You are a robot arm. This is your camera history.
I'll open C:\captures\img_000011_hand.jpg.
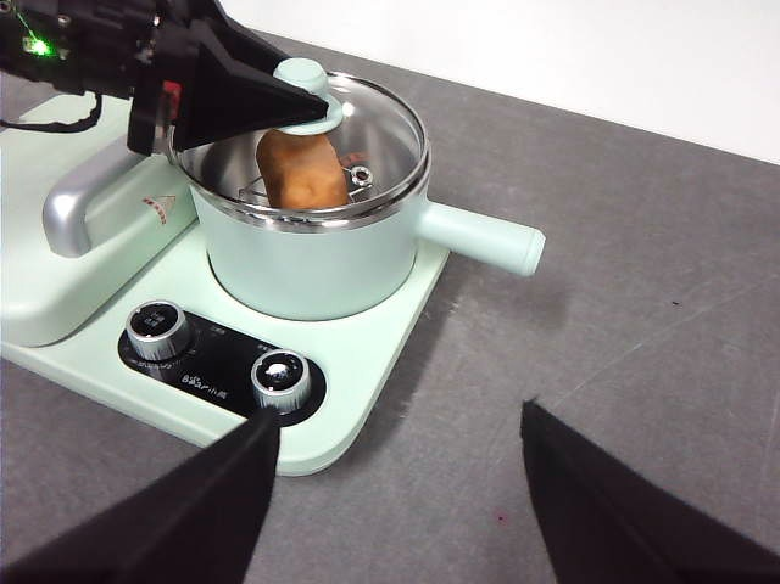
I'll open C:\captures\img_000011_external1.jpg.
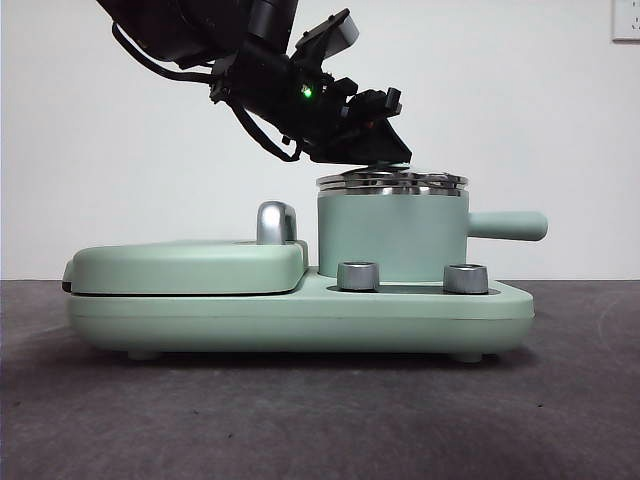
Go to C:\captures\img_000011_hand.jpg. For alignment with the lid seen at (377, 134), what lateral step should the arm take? Left 1.7 centimeters
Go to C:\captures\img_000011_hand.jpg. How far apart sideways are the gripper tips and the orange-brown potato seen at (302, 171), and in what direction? Left 6.2 centimeters
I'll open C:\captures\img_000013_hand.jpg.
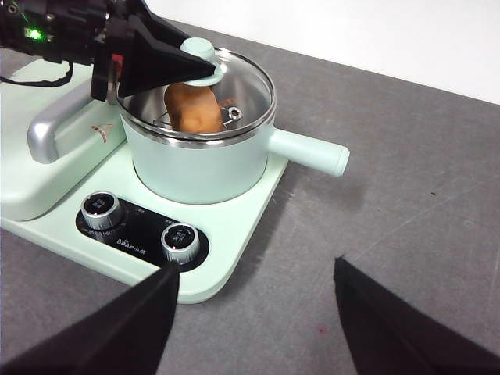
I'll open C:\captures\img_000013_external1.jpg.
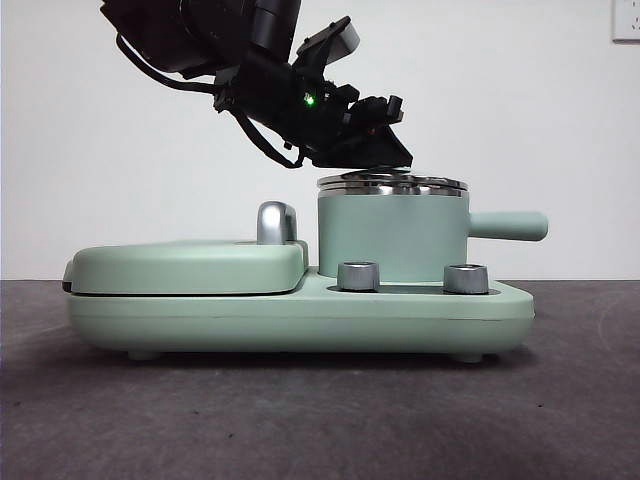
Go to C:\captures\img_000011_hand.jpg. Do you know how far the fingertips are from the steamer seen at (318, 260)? 22.2 centimeters
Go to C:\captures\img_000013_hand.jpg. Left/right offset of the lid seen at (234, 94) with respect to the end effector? Left 2.4 centimeters
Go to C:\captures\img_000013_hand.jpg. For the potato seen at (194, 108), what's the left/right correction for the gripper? Left 6.1 centimeters
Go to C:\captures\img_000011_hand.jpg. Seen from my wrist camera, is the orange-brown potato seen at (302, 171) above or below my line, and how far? Up 1.6 centimeters
